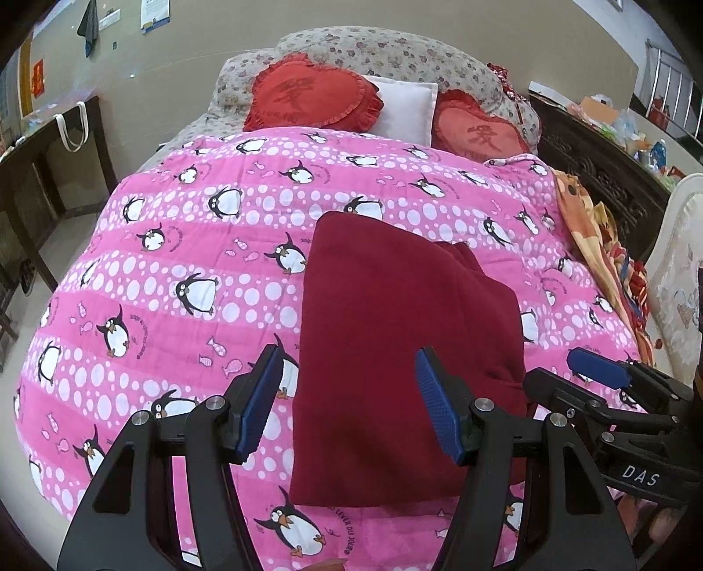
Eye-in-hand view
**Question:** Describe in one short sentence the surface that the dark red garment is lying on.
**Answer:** It is lying on a bed with a pink, penguin-patterned cover.

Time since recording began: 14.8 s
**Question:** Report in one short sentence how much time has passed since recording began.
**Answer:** 14.8 s have passed since recording began.

**Question:** Tell me the distance from the viewpoint to the folded sweater located at [396, 360].
**Answer:** 0.189 meters

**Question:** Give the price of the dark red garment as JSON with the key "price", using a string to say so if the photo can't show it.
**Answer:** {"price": "can't tell from the photo"}

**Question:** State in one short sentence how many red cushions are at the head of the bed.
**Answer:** There are two red cushions at the head of the bed.

**Question:** Please report the distance between the lens and the white pillow located at [404, 106].
**Answer:** 0.701 meters

